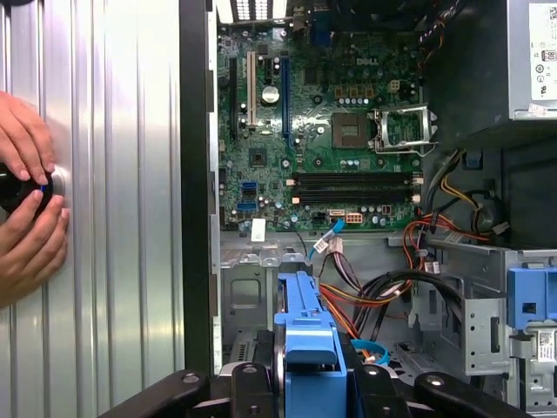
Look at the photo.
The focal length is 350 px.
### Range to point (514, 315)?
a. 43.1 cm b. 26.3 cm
b.

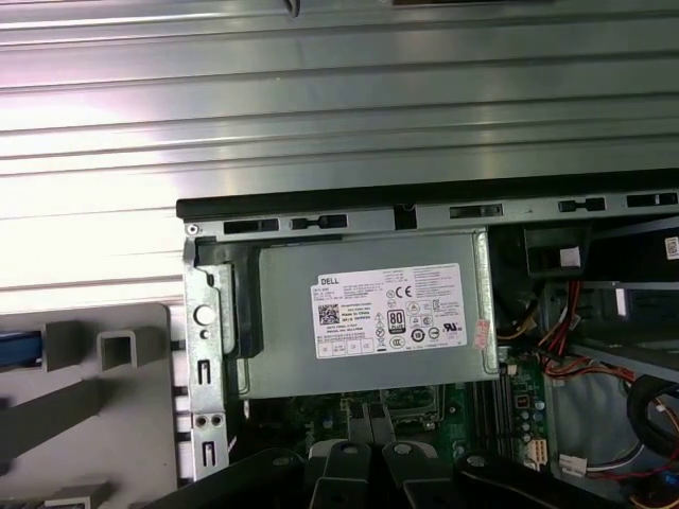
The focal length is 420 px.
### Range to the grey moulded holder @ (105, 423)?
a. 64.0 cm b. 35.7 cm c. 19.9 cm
b.

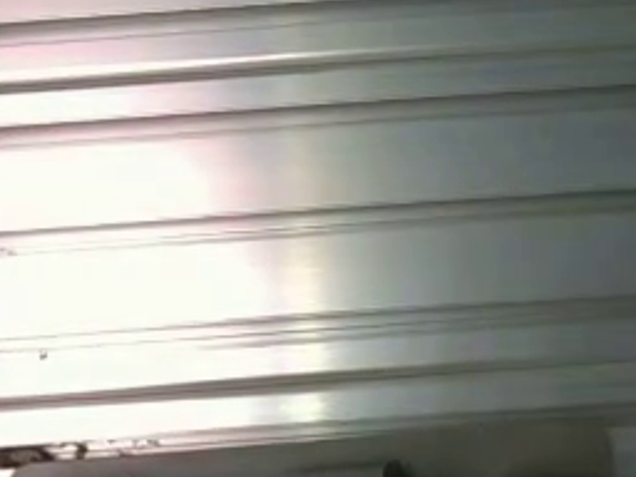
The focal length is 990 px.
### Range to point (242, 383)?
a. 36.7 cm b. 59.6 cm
a.

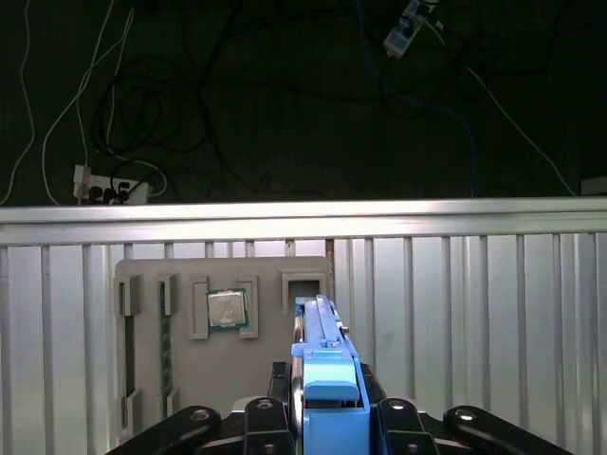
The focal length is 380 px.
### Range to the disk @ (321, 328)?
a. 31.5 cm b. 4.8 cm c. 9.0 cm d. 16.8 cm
d.

